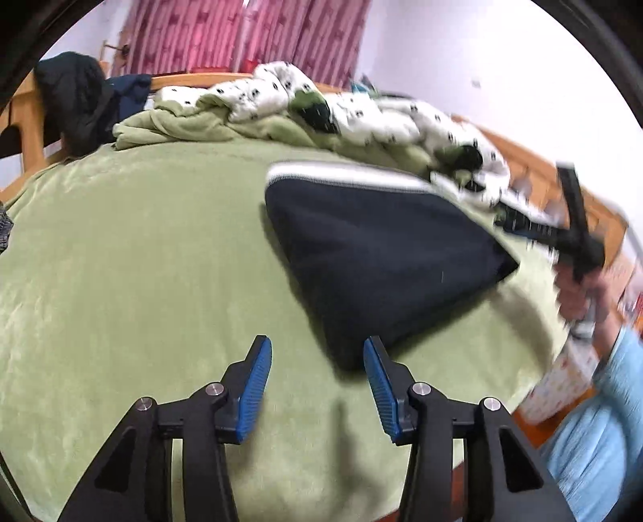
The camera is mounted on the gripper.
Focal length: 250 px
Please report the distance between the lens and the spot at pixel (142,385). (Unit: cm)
I'd say 12.6 centimetres.
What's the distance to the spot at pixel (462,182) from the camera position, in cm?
72.8 centimetres.
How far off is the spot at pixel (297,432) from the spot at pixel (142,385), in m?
Approximately 0.109 metres.
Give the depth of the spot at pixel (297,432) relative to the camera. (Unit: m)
Looks like 0.134 metres.
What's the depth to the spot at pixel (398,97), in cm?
Close to 68.6 centimetres.
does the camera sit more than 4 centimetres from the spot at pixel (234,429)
yes
